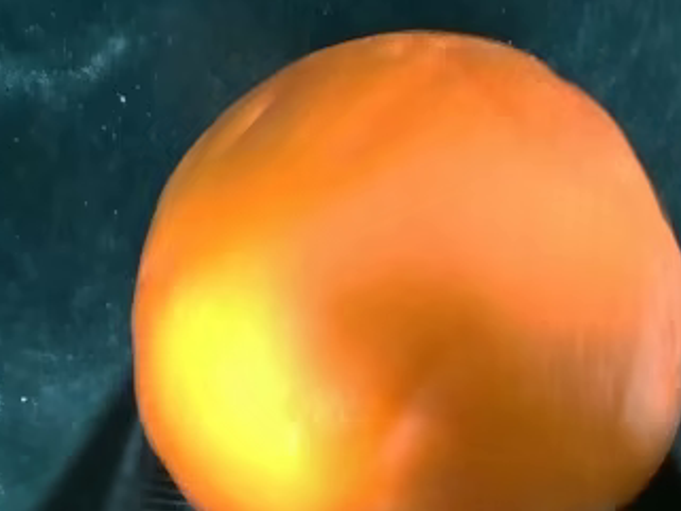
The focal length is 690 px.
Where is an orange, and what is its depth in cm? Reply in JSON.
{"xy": [412, 310], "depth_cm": 5.7}
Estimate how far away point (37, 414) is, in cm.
12.1
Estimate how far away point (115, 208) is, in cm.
11.4
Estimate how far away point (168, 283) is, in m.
0.065
